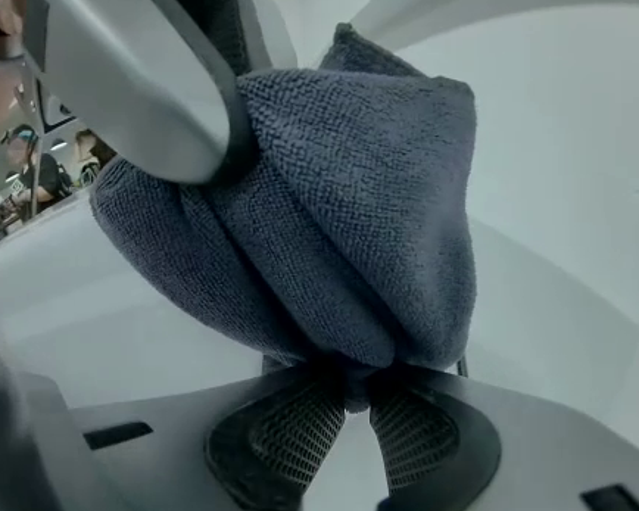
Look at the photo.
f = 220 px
For this image, determine the depth of the spot at pixel (552, 318). Measure in centimeters. Format: JSON
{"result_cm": 25.0}
So how far is the spot at pixel (551, 131) from the spot at pixel (165, 360), in centimeters? Format: JSON
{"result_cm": 88.9}
Give me the depth of the spot at pixel (418, 65). Measure in centimeters. Format: JSON
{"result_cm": 57.9}
Depth of the spot at pixel (492, 249) from the viewer, in centimeters? Format: JSON
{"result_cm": 43.1}
what depth is the spot at pixel (530, 122) at
Measure in centimeters. Format: JSON
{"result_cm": 30.3}
Tell me if the spot at pixel (458, 58) is farther away than the spot at pixel (551, 131). Format: JSON
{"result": true}
